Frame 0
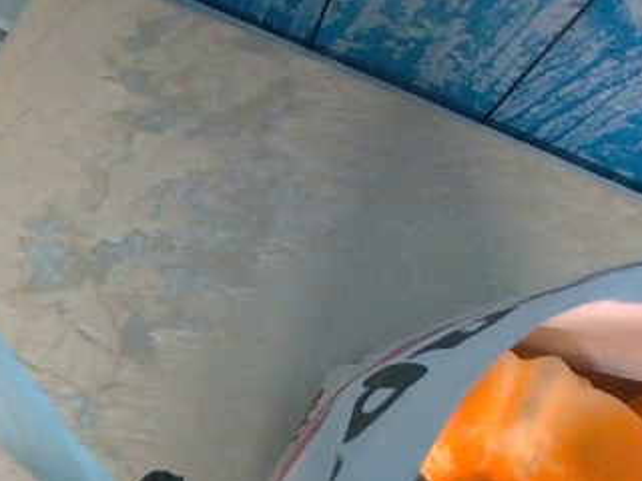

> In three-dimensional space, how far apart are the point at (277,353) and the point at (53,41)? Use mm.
171 millimetres
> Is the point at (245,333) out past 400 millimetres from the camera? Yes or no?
no
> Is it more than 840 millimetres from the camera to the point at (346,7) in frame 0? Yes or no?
no
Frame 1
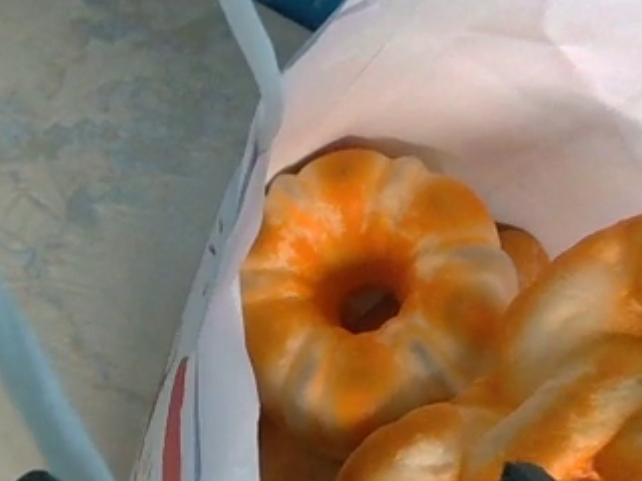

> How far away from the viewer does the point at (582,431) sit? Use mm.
160 millimetres
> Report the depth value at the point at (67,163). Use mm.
364 millimetres
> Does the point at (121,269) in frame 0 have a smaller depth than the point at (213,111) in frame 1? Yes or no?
yes
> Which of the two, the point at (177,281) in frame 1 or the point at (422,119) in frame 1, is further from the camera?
the point at (177,281) in frame 1
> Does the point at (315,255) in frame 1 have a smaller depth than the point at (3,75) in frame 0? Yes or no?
yes
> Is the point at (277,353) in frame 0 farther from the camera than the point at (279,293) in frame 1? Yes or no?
yes
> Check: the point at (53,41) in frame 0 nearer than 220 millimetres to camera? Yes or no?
no
